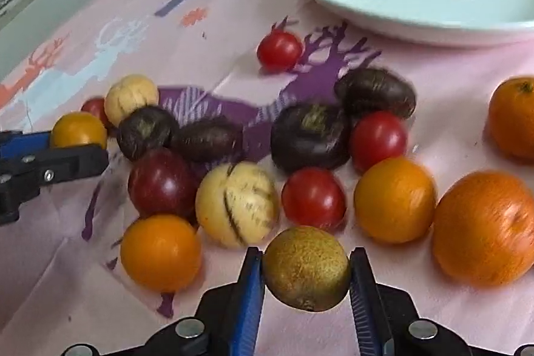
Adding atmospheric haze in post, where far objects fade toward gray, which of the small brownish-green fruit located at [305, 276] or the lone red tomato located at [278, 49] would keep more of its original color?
the small brownish-green fruit
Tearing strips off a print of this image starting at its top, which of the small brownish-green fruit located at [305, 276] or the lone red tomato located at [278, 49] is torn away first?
the lone red tomato
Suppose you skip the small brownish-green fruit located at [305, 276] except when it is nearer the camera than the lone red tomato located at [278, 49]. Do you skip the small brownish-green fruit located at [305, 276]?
no
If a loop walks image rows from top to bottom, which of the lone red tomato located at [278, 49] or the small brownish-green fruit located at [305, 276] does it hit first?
the lone red tomato
